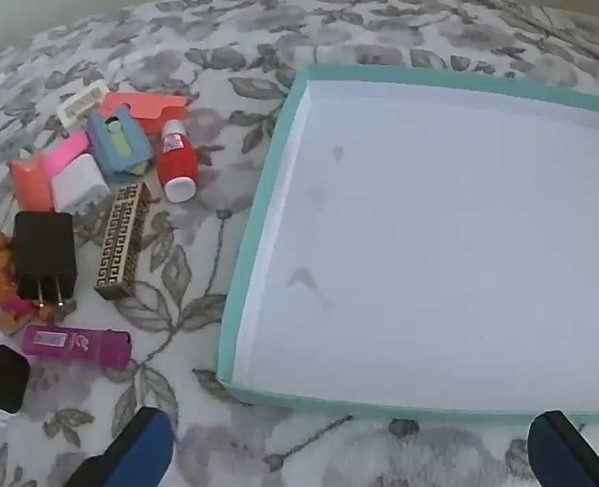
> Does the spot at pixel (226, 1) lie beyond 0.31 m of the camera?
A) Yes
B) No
A
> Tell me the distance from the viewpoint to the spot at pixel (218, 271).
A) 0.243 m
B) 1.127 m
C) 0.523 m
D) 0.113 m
A
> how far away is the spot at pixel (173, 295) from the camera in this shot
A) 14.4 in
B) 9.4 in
B
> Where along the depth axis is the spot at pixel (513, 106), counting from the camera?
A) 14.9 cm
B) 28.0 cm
B
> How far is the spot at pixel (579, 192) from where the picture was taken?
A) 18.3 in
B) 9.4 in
B
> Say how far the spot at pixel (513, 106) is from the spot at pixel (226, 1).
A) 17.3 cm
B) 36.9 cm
B
